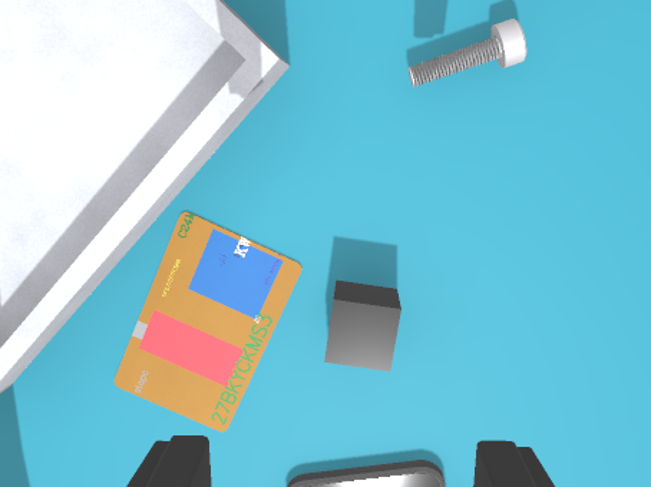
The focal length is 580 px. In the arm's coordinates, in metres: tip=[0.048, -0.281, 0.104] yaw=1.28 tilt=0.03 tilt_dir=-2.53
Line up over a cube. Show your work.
Cube: pixel (363, 325)
Going straight down, the gripper lands at: (352, 280)
Offset right in the image ≈ 0.005 m
Offset up in the image ≈ -0.010 m
Image right, in the arm's axes = (cos(yaw), sin(yaw)) = (cos(1.28), sin(1.28)) = (0.287, 0.958)
Image up, in the arm's axes = (-sin(yaw), cos(yaw)) = (-0.958, 0.287)
Move = offset right × image right + offset up × image up = 0.005 × (0.287, 0.958) + (-0.010) × (-0.958, 0.287) = (0.011, 0.002) m
New position = tip + move = (0.048, -0.281) + (0.011, 0.002) = (0.059, -0.279) m
Length of the move = √(0.011² + 0.002²) = 0.011 m
Lined up already (within 0.02 m)? 0.011 < 0.02, so yes
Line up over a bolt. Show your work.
Bolt: pixel (478, 53)
Going straight down, the gripper lands at: (352, 280)
Offset right in the image ≈ 0.044 m
Offset up in the image ≈ 0.087 m
Image right, in the arm's axes = (cos(yaw), sin(yaw)) = (cos(1.28), sin(1.28)) = (0.287, 0.958)
Image up, in the arm's axes = (-sin(yaw), cos(yaw)) = (-0.958, 0.287)
Move = offset right × image right + offset up × image up = 0.044 × (0.287, 0.958) + 0.087 × (-0.958, 0.287) = (-0.071, 0.067) m
New position = tip + move = (0.048, -0.281) + (-0.071, 0.067) = (-0.023, -0.214) m
Length of the move = √((-0.071)² + 0.067²) = 0.098 m
Lined up already (within 0.02 m)? 0.098 ≥ 0.02, so no
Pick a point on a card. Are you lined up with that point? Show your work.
Card: pixel (205, 321)
Going straight down, the gripper lands at: (352, 280)
Offset right in the image ≈ -0.061 m
Offset up in the image ≈ -0.019 m
Image right, in the arm's axes = (cos(yaw), sin(yaw)) = (cos(1.28), sin(1.28)) = (0.287, 0.958)
Image up, in the arm's axes = (-sin(yaw), cos(yaw)) = (-0.958, 0.287)
Move = offset right × image right + offset up × image up = -0.061 × (0.287, 0.958) + (-0.019) × (-0.958, 0.287) = (0.001, -0.064) m
New position = tip + move = (0.048, -0.281) + (0.001, -0.064) = (0.049, -0.345) m
Length of the move = √(0.001² + (-0.064)²) = 0.064 m
Lined up (within 0.02 m)? 0.064 ≥ 0.02, so no
